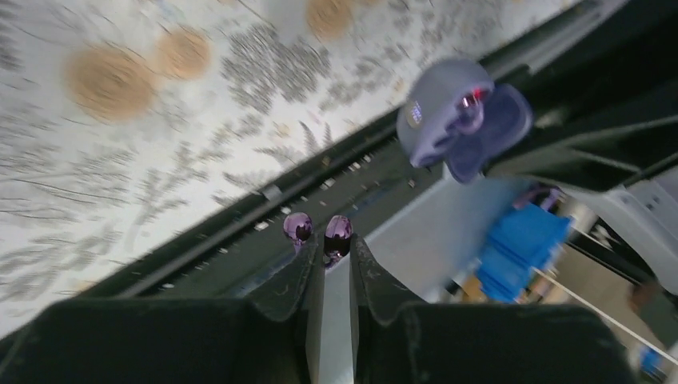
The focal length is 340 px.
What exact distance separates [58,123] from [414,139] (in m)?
0.184

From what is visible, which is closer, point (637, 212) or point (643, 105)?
point (643, 105)

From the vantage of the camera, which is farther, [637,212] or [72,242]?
[637,212]

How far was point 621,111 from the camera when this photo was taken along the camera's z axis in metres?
0.149

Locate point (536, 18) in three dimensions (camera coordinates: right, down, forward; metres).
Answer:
(0.248, -0.224, 0.430)

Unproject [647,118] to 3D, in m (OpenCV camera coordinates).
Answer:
(0.129, -0.033, 0.143)

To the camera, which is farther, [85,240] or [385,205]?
[385,205]

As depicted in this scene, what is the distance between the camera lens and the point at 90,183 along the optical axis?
7.83 inches

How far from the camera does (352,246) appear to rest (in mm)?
122

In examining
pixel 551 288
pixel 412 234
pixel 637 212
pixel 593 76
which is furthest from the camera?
pixel 551 288

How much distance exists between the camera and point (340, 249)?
138mm

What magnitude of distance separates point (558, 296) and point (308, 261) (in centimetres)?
458.0

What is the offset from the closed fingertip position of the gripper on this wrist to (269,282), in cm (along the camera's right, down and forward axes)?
(-1.6, 0.4, -5.9)

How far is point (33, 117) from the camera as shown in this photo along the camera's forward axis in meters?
0.167

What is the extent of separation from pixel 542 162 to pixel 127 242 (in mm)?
260

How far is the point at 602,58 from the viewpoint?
0.159m

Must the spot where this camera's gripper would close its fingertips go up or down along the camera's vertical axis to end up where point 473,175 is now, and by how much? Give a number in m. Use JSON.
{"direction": "up", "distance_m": 0.030}

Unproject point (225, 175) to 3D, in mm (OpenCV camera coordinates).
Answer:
(-85, -15, 256)

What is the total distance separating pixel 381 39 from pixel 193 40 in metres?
0.154

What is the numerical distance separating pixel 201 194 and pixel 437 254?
49.0 centimetres

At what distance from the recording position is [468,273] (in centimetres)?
85.0

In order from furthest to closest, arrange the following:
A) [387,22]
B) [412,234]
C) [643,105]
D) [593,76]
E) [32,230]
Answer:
[412,234] > [387,22] > [32,230] > [593,76] > [643,105]

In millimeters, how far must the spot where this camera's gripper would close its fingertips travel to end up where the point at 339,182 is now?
197

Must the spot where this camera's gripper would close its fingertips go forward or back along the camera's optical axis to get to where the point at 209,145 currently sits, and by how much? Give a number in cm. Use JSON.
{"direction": "forward", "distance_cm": 8.6}

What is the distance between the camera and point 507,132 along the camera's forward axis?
158mm

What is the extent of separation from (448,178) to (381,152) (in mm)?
178

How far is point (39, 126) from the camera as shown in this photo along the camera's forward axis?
17.0cm
